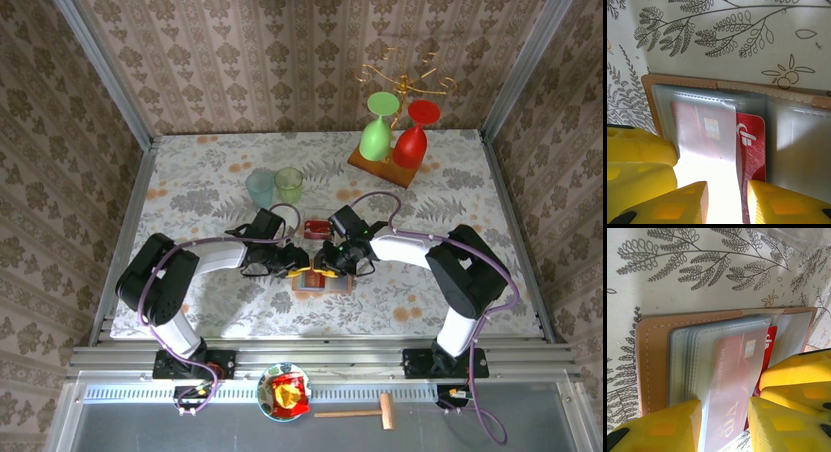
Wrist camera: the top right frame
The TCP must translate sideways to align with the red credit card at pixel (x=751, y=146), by 10mm right.
